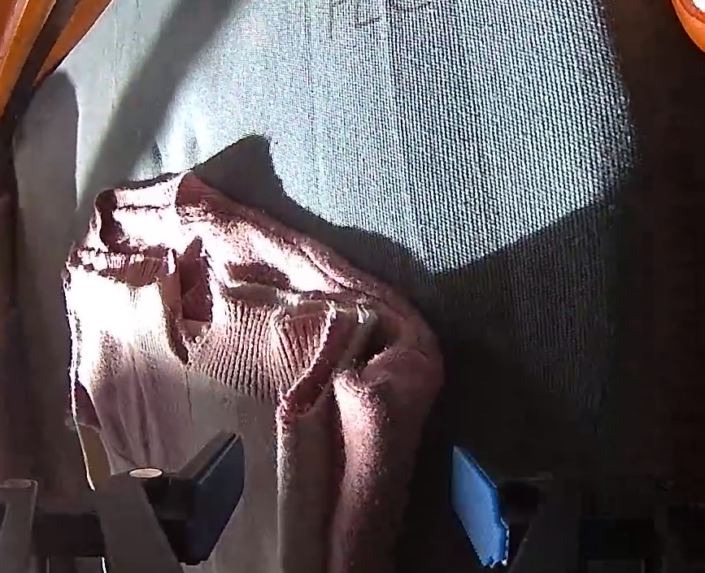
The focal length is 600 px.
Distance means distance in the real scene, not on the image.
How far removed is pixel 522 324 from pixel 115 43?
1.316 feet

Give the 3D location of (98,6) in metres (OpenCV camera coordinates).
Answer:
(-0.217, -0.243, 0.451)

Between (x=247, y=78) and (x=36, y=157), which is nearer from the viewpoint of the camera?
(x=247, y=78)

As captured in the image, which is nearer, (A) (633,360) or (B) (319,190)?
(A) (633,360)

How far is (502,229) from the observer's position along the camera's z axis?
17.4 centimetres

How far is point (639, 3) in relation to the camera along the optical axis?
13.6 cm

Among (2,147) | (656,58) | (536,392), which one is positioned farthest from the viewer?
(2,147)

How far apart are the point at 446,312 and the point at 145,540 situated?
0.135m

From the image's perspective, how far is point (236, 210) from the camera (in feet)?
0.867

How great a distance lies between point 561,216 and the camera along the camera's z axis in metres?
0.159

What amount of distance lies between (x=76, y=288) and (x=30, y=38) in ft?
0.819

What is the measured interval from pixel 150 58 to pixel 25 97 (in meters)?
0.457

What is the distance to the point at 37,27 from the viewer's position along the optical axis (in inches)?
18.29

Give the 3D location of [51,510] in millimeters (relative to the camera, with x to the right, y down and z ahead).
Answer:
(-44, 33, 77)

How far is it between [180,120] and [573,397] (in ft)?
0.868

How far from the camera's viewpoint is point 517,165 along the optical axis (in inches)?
6.61

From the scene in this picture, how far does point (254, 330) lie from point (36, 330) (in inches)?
26.59

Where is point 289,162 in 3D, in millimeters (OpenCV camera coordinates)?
(-26, -51, 246)

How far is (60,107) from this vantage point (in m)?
0.578

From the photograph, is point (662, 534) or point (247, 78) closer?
point (662, 534)

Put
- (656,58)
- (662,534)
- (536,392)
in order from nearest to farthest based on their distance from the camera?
(662,534) → (656,58) → (536,392)

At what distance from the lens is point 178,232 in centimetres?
32.8

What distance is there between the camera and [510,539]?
8.3 cm
